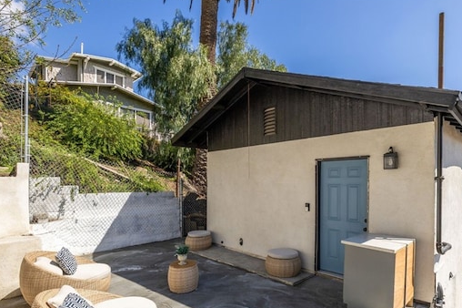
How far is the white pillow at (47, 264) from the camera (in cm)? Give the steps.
Opposite edges: (35, 261), (64, 274)
True size ≈ 43.6 cm
Size in pixels = sqrt((64 - 35)^2 + (274 - 261)^2) = 32 px
Focal length ≈ 250 px
Depth = focal length * true size / size in pixels = 250 * 43.6 / 32 = 340.6 cm
